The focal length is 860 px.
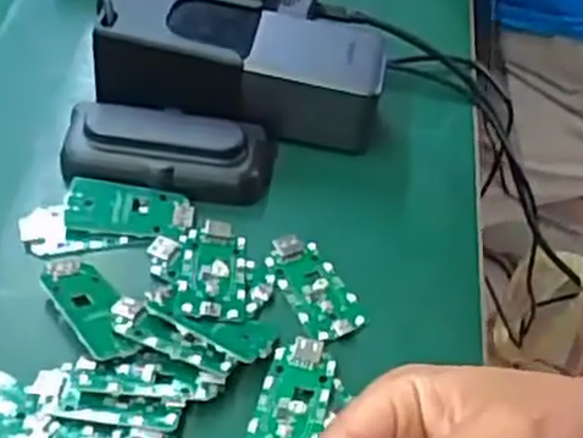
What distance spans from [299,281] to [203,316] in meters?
0.056

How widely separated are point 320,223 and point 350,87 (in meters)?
0.076

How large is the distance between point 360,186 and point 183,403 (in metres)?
0.166

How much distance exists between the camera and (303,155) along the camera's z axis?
499 mm

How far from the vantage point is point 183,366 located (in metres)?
0.391

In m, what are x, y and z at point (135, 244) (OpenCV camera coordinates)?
(-0.078, 0.013, 0.444)

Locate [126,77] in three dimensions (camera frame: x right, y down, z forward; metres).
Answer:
(-0.089, -0.077, 0.484)

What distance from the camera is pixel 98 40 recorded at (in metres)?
0.467

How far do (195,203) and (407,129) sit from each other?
138 mm

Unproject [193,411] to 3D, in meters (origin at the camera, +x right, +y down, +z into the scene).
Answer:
(-0.043, 0.085, 0.379)

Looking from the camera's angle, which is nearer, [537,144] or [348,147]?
[348,147]

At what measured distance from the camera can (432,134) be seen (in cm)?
51.0

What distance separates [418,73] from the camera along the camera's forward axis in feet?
1.793

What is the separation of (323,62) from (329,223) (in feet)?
0.285

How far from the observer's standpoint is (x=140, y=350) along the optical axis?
0.394m

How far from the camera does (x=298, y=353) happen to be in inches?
15.76

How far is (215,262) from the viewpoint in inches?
17.00

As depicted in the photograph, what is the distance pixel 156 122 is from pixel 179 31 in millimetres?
51

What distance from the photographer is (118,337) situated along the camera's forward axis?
39.9cm
